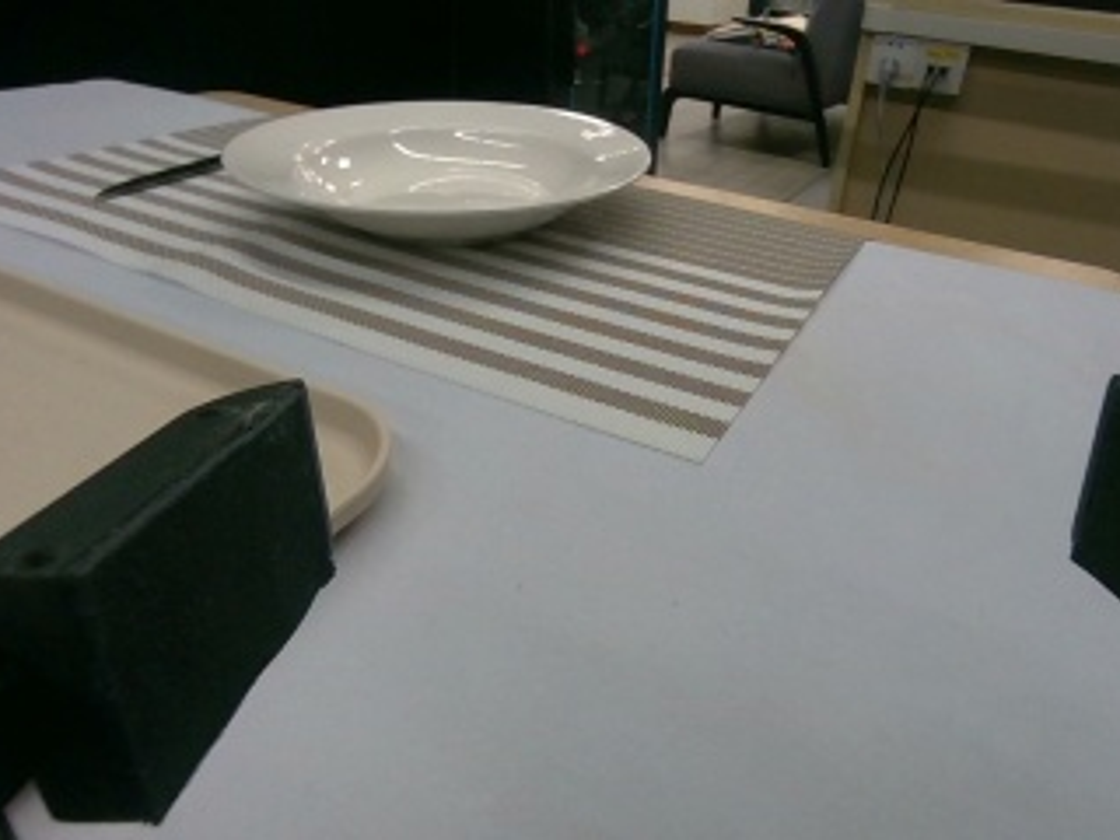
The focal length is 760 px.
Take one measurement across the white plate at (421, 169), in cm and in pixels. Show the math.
Physical span ≈ 19.3 cm
Edges: (229, 171), (645, 171)
Apparent span = 645 − 229 = 416 px
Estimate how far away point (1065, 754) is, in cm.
15.8
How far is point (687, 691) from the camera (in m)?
0.168
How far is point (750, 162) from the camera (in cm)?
325.5
